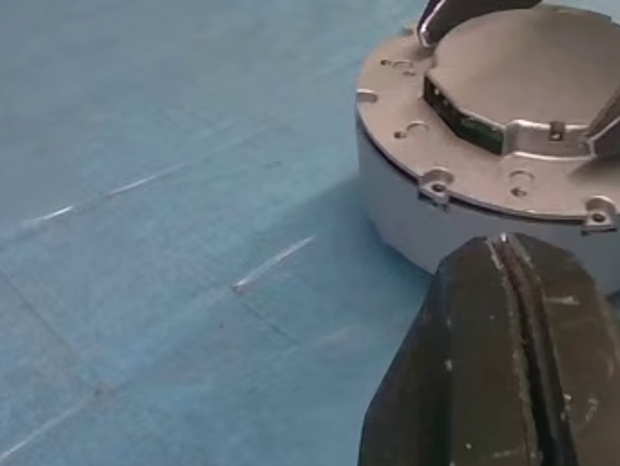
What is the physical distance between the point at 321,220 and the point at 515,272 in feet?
0.45

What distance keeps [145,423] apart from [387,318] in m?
0.06

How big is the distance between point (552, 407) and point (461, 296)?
0.058 ft

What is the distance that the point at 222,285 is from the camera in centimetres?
20.0

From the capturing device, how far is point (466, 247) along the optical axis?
0.09m

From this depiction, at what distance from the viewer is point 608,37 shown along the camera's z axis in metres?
0.17

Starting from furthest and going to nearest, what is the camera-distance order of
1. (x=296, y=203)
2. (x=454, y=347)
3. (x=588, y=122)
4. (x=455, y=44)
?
(x=296, y=203), (x=455, y=44), (x=588, y=122), (x=454, y=347)

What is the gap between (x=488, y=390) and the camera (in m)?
0.06

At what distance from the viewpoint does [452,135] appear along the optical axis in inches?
6.56

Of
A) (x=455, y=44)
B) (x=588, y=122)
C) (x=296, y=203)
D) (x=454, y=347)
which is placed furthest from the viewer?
(x=296, y=203)

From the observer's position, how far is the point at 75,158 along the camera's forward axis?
25.9 centimetres

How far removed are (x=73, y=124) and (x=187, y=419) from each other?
5.94 inches

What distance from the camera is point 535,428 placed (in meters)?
0.06

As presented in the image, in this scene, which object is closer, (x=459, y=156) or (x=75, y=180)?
(x=459, y=156)

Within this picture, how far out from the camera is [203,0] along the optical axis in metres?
0.36

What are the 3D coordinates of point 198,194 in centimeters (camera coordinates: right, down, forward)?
(-3.4, -1.2, 23.3)

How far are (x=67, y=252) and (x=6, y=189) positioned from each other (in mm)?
47

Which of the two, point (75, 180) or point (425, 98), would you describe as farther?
point (75, 180)

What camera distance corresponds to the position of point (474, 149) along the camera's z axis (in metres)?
0.16

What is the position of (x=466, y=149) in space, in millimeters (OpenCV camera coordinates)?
(37, -19, 162)

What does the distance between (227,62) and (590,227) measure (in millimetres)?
201

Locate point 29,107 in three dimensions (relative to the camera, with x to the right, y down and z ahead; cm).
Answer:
(-10.8, -4.9, 29.3)
